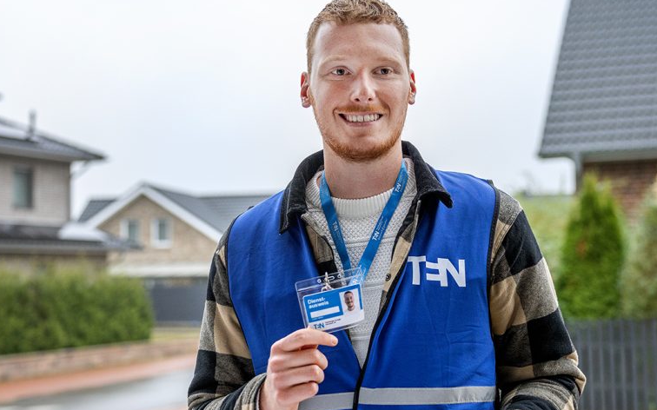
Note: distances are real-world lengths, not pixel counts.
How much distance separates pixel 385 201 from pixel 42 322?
23.0m

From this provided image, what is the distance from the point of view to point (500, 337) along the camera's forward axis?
217 centimetres

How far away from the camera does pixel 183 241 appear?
46539mm

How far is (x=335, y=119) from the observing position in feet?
7.29

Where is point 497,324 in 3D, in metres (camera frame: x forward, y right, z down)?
(2.15, 0.36, 0.26)

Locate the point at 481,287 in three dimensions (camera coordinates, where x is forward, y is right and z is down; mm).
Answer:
(2101, 321, 172)

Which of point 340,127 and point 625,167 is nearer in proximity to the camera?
point 340,127

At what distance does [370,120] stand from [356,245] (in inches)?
10.8

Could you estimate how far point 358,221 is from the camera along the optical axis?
7.42 ft

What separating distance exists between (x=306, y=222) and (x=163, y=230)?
45574mm

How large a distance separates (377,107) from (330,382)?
23.6 inches

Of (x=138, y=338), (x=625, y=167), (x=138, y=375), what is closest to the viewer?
(x=625, y=167)

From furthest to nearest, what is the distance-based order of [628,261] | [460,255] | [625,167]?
[625,167] → [628,261] → [460,255]

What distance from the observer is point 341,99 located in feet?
7.20

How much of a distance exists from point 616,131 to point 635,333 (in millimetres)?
5306

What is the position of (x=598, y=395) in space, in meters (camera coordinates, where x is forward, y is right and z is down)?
(12.13, 3.29, 2.32)

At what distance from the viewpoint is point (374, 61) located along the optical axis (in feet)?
7.22

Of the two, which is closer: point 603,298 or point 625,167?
point 603,298

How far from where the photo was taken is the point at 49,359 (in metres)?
23.5

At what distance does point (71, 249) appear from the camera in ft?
104

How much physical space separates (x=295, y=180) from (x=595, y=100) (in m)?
16.0

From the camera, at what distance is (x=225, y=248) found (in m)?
2.33

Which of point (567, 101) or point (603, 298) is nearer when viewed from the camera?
point (603, 298)
